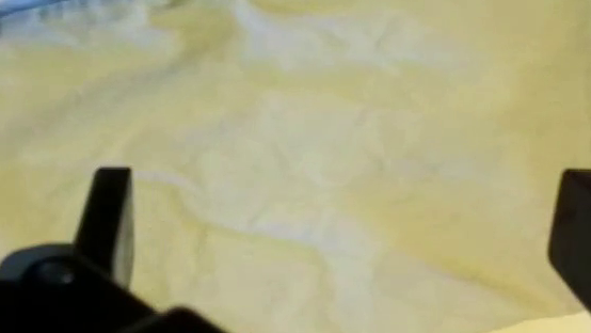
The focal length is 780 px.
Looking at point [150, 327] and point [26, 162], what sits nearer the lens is point [150, 327].
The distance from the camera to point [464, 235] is 44.0 cm.
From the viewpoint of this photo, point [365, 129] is 41.0 cm away.
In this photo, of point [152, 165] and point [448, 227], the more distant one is point [448, 227].
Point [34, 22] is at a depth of 34.0 cm.
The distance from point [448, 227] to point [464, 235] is 1.0 cm.
